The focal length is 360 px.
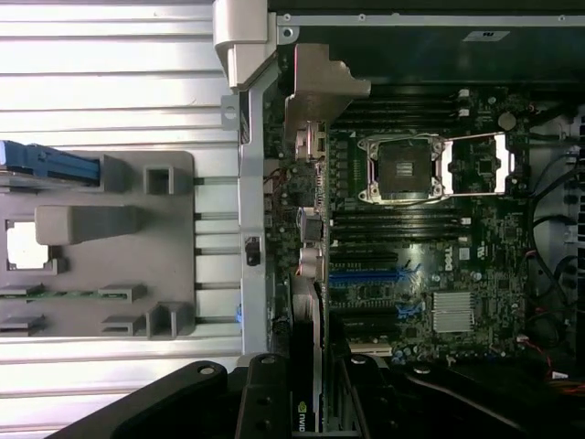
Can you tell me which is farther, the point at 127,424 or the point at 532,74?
the point at 532,74

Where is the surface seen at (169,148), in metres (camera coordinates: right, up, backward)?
(-0.137, 0.084, -0.403)

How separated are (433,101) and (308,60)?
314mm

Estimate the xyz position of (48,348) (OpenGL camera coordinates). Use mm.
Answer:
(-279, -144, -409)

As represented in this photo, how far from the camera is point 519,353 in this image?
405mm

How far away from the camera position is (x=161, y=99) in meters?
0.399

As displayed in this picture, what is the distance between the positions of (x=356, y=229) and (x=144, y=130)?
0.260 metres

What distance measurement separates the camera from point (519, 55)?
1.020 feet

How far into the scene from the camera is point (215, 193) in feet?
1.334

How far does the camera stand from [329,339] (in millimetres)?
132

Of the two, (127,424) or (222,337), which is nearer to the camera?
(127,424)

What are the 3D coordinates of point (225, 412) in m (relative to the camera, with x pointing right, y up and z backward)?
(-0.018, -0.050, -0.096)

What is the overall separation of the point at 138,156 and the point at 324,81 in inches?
13.08

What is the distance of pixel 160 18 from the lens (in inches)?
15.53

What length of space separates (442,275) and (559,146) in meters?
0.203

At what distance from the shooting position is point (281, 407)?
8.0 cm

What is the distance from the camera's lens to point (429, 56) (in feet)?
1.007

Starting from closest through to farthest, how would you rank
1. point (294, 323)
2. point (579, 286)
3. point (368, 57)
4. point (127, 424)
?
point (127, 424) → point (294, 323) → point (368, 57) → point (579, 286)

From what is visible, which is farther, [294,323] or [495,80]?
[495,80]

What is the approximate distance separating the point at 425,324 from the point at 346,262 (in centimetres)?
11.3

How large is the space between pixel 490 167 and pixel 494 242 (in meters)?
0.084

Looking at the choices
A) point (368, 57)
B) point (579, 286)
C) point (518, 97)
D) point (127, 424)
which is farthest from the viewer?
point (518, 97)

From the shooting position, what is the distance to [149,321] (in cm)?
36.6
